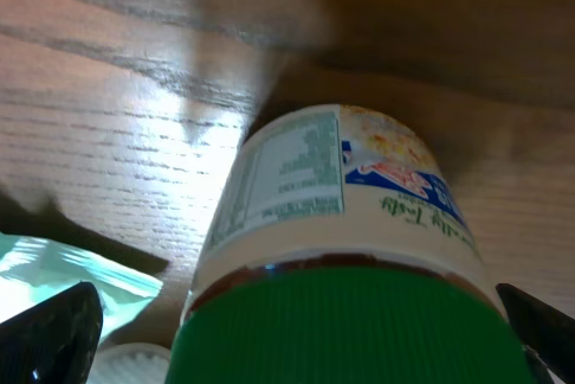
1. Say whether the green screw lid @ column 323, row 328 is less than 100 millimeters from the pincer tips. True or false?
True.
